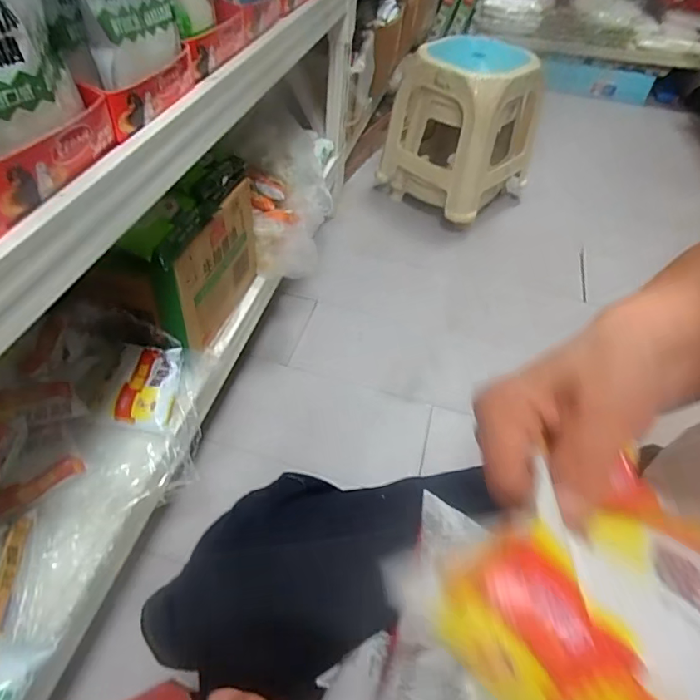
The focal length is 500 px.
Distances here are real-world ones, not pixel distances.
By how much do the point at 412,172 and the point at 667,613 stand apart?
4.367 feet

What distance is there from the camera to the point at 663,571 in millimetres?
169

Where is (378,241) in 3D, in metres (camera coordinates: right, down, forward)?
(0.077, -0.294, 1.333)

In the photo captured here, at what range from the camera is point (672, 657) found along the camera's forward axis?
15.4cm

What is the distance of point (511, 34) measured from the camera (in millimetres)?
2116

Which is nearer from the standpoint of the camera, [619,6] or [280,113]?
[280,113]

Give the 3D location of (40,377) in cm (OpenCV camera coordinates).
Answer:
(-39.7, 3.6, 62.4)

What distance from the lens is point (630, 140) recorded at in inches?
85.18

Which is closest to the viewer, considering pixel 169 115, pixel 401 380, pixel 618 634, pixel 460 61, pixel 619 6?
pixel 618 634

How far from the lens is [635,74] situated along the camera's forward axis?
216.3 cm

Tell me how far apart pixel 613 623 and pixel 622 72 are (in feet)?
8.71

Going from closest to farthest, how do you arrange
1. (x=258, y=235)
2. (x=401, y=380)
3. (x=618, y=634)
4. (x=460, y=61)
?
1. (x=618, y=634)
2. (x=258, y=235)
3. (x=401, y=380)
4. (x=460, y=61)

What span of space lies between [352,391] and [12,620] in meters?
0.64

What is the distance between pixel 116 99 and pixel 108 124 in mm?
23

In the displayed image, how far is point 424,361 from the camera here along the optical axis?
1084 millimetres

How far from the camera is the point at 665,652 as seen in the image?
0.503ft

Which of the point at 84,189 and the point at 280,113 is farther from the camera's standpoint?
the point at 280,113

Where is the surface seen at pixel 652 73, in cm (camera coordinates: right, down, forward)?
(130.1, -119.3, 214.5)

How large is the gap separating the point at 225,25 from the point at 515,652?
65.9 centimetres

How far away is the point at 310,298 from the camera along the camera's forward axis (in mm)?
1141

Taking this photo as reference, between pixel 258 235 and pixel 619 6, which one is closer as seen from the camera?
pixel 258 235

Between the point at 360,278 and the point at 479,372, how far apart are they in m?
0.38

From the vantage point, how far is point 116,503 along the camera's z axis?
591 mm
